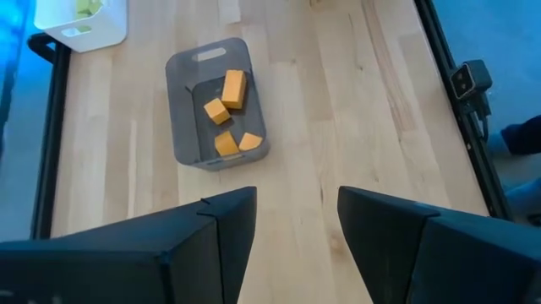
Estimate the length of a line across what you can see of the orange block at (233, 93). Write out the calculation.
True size ≈ 7.0 cm
Opposite edges: (231, 108), (237, 70)
Size in pixels = √((237 − 231)² + (108 − 70)²) = 38 px
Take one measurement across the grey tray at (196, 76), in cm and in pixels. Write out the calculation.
True size ≈ 15.8 cm
Opposite edges: (171, 116), (258, 96)
Size in pixels = √((258 − 171)² + (116 − 96)²) = 89 px
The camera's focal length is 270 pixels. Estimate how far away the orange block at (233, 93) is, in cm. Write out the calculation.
Depth = focal length × true size ÷ size in pixels = 270 × 7.0 ÷ 38 = 49.7 cm
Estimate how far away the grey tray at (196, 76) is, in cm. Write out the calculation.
Depth = focal length × true size ÷ size in pixels = 270 × 15.8 ÷ 89 = 47.9 cm
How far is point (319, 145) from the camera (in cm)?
46.1
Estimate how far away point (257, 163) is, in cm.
46.7
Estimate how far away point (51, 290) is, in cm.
3.9
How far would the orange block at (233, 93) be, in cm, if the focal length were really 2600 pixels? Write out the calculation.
Depth = focal length × true size ÷ size in pixels = 2600 × 7.0 ÷ 38 = 478.9 cm
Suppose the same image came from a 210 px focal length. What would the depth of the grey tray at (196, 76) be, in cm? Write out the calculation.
Depth = focal length × true size ÷ size in pixels = 210 × 15.8 ÷ 89 = 37.3 cm
